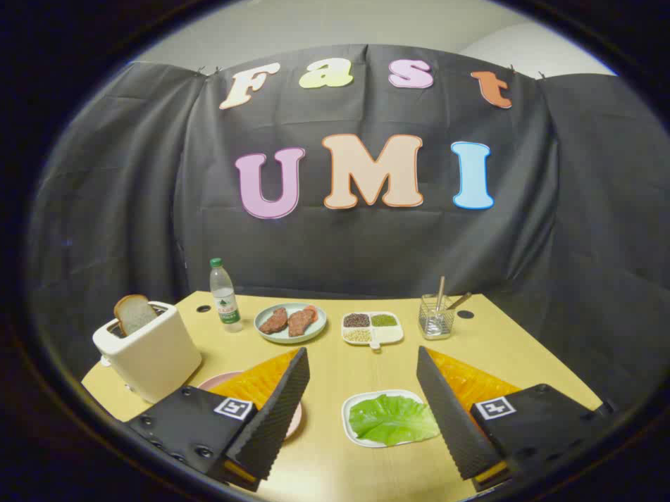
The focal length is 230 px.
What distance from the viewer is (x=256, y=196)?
2.939ft

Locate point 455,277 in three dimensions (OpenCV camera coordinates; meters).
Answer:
(0.463, 0.118, 0.803)

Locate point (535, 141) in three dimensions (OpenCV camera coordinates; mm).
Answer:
(859, -601, 623)

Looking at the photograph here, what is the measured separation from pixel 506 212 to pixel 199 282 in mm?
1381

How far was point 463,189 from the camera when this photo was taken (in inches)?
30.29

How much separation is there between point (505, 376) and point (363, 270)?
660 mm

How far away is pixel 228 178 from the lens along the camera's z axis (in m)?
0.890

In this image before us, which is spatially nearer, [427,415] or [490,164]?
[427,415]

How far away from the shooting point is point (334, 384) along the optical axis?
39.5 cm

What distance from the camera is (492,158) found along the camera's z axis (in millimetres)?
719

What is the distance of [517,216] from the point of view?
70.5cm

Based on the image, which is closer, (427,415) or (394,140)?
(427,415)

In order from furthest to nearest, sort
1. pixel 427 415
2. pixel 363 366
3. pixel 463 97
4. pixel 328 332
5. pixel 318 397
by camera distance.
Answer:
pixel 463 97 > pixel 328 332 > pixel 363 366 > pixel 318 397 > pixel 427 415

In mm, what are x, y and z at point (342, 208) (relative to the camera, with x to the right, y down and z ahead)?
(26, -182, 858)

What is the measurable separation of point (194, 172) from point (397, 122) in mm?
919

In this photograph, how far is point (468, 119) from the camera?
0.705 m

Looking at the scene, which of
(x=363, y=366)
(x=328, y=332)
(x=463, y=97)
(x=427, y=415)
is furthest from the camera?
(x=463, y=97)

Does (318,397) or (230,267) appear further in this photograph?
(230,267)

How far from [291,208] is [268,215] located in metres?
0.101

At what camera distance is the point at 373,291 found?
904mm

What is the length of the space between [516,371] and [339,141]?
1.005 meters

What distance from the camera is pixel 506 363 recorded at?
14.17 inches

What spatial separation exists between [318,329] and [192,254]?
747mm
